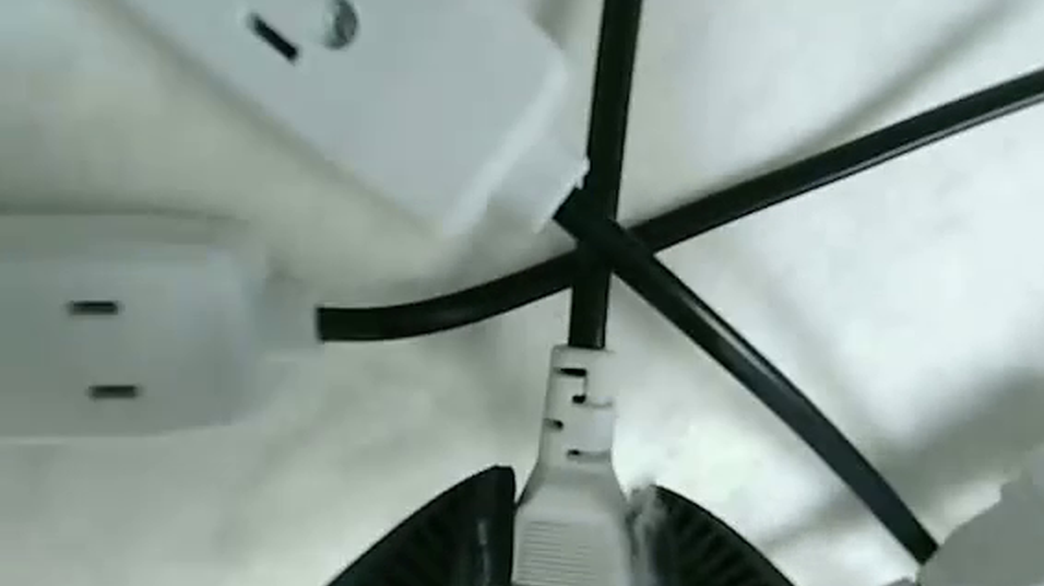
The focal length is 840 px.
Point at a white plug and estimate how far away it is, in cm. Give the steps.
Location: (150, 323)
Opposite edges: (157, 218), (157, 432)
Apparent size = 432 - 218 = 214 px
Actual size ≈ 3.3 cm
Depth = focal length * actual size / apparent size = 840 * 3.3 / 214 = 13.0 cm
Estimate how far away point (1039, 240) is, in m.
0.146
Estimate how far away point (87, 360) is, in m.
0.124
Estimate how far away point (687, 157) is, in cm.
13.9
